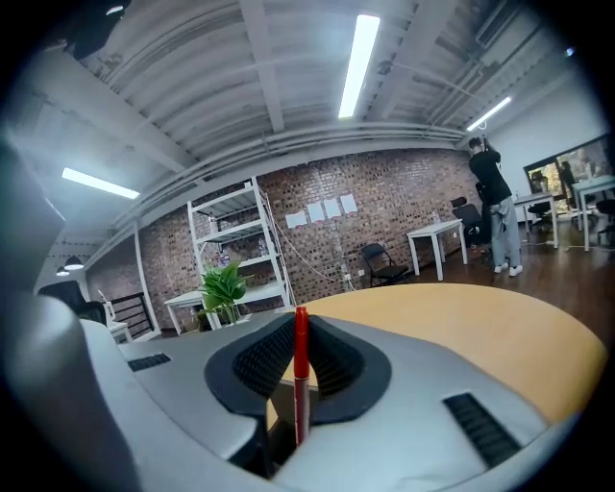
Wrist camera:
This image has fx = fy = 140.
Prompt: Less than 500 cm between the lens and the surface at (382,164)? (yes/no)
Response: Yes

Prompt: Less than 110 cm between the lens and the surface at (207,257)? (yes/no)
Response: No

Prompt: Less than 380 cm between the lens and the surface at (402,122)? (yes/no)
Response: Yes

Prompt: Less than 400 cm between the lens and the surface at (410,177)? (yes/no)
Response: Yes

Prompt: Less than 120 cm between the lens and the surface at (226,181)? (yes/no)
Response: No

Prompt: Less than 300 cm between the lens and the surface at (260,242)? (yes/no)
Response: Yes

